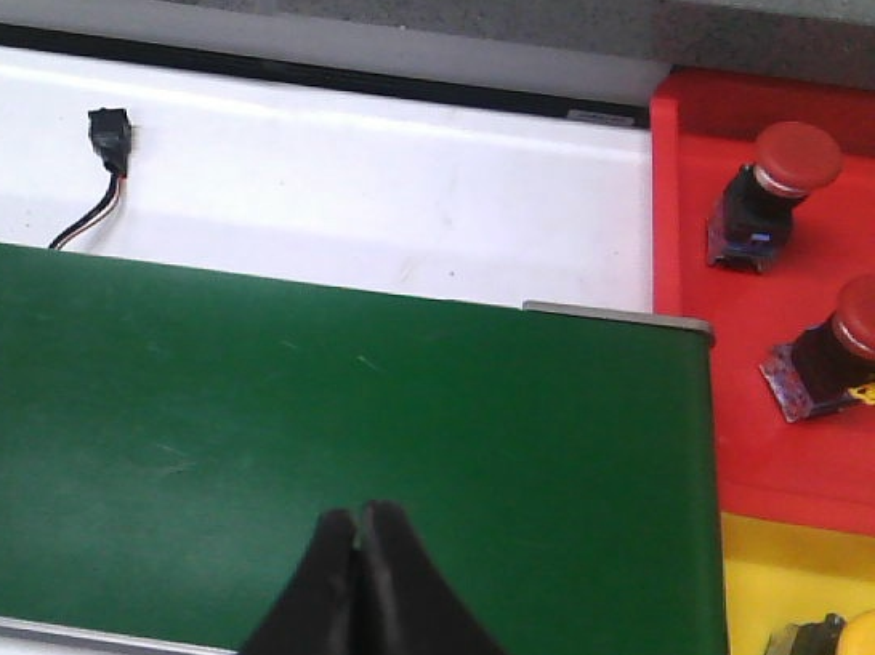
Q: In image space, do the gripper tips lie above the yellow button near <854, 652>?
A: yes
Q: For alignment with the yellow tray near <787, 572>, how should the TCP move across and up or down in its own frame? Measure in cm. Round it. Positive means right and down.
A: 18, 14
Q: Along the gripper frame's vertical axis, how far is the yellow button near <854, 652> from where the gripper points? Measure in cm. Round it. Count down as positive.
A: 11
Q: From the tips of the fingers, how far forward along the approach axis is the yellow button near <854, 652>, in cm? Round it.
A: 11
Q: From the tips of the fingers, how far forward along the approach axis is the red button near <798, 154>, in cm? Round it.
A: 27
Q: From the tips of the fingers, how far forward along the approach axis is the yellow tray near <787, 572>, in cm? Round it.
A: 19
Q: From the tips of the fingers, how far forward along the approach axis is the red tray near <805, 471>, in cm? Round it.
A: 23
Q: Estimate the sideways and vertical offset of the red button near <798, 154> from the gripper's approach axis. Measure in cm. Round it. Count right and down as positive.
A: 19, -3
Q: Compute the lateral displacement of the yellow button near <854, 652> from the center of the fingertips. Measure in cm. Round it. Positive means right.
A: 16
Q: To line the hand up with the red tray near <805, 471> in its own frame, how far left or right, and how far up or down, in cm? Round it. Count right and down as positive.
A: 20, 11
